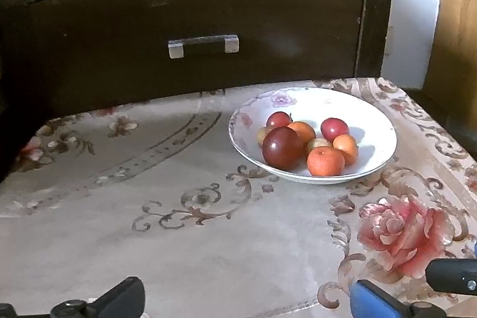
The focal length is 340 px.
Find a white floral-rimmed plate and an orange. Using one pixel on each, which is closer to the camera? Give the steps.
White floral-rimmed plate: at (311, 105), depth ≈ 38.9 cm
Orange: at (344, 142), depth ≈ 30.7 cm
Comparison: 30.7 < 38.9
Closer to the camera: orange
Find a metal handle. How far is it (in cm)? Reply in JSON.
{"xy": [199, 45], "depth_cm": 37.0}
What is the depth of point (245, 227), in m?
0.280
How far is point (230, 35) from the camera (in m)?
0.381
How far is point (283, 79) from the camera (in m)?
0.435
